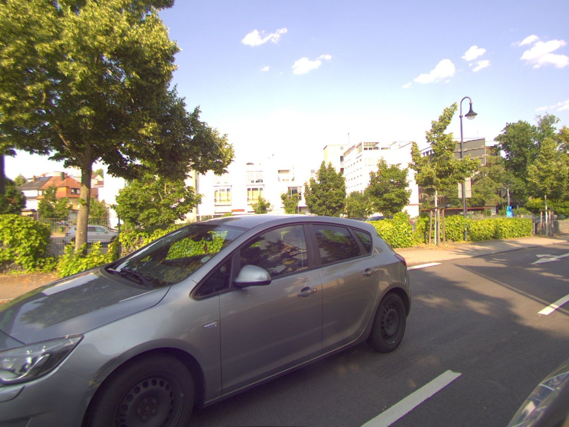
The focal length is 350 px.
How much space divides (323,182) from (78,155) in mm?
26811

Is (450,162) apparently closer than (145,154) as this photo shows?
No

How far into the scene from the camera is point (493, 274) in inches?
344

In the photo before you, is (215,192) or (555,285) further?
(215,192)

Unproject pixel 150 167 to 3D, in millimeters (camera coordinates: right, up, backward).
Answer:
(-3464, 1134, -8919)

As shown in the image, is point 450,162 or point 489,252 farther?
point 450,162

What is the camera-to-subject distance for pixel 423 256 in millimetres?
11578

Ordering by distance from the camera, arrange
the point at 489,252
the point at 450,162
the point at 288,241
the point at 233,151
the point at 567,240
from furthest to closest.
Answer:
the point at 567,240
the point at 450,162
the point at 489,252
the point at 233,151
the point at 288,241

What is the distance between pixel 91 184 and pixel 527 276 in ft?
34.0

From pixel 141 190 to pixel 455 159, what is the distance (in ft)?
48.4

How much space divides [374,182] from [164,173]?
2072 centimetres

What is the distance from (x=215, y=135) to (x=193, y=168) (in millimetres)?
1095

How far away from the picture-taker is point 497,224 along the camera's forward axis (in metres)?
19.4

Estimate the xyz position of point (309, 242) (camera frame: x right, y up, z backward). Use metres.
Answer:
(0.24, -0.27, -3.44)

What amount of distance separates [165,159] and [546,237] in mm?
21276

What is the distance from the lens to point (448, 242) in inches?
585

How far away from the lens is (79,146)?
8.08 metres

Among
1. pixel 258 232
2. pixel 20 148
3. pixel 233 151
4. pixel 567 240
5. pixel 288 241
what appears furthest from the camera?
pixel 567 240

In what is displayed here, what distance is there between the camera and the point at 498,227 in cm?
1940

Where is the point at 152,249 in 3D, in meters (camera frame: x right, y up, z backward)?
(-1.39, -0.37, -3.65)

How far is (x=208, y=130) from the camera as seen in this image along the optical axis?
31.3ft

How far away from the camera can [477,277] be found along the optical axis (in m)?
8.29

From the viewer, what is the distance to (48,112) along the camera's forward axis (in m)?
7.31
